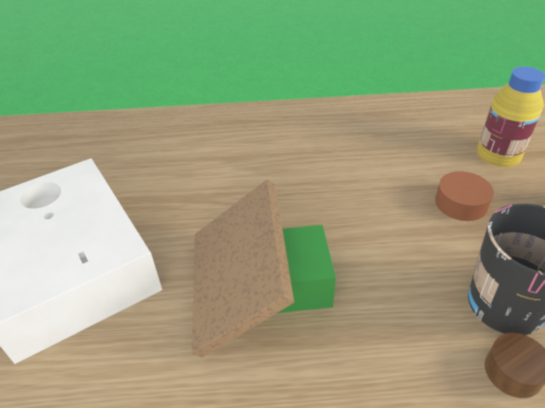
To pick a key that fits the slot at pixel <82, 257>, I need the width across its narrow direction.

0.5 centimetres

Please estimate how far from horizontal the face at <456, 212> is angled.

90 degrees

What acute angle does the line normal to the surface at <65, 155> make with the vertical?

0 degrees

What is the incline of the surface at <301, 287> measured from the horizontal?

90 degrees

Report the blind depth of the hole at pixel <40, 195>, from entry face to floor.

1.7 centimetres

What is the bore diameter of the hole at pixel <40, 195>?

3.6 centimetres

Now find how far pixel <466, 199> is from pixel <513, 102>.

11.4 centimetres

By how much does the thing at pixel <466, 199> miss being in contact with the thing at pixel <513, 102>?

5.4 centimetres

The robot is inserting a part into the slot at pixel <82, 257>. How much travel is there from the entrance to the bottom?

0.7 centimetres

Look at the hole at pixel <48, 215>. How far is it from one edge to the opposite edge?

0.8 centimetres

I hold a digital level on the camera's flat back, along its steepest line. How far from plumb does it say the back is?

43 degrees

